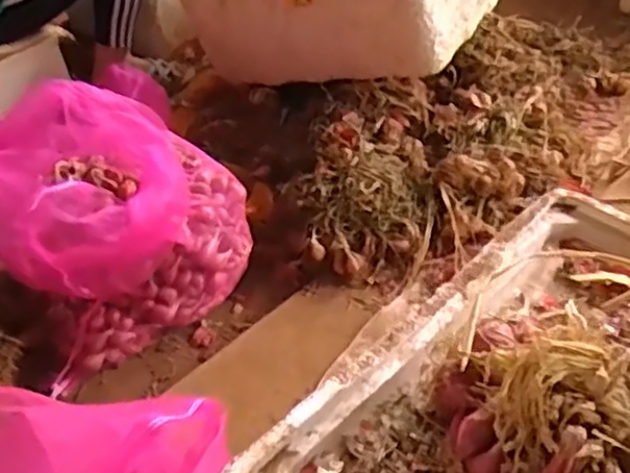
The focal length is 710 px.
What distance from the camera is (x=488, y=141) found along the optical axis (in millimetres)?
1250

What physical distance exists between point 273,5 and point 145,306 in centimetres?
66.5

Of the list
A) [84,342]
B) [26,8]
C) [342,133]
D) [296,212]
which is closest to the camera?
[84,342]

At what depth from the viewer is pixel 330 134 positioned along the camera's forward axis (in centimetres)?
127.2

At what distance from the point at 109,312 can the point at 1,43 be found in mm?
717

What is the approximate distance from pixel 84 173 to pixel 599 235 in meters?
0.78

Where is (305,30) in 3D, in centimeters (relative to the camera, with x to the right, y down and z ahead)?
(-1.8, -39.9, 138.4)

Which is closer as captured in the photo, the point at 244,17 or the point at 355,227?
the point at 355,227

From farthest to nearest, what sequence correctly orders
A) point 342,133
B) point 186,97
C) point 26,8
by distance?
point 186,97
point 26,8
point 342,133

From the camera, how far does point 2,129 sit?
3.461 feet

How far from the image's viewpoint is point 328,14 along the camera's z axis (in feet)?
4.42

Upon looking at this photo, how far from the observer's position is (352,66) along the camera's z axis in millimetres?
1405

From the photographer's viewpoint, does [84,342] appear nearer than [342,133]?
Yes

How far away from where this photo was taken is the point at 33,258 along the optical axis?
919 millimetres

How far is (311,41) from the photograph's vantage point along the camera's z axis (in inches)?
55.05

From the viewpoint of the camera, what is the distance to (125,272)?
0.98 meters

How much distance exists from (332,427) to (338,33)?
102.9 cm

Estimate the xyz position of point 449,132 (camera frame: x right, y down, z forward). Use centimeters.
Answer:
(23.8, -18.4, 126.7)

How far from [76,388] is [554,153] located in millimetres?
880

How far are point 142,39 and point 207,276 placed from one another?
0.75 meters

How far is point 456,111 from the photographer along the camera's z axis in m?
1.32

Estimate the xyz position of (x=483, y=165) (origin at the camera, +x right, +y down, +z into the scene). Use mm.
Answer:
(279, -118, 1186)

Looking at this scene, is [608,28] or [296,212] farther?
[608,28]
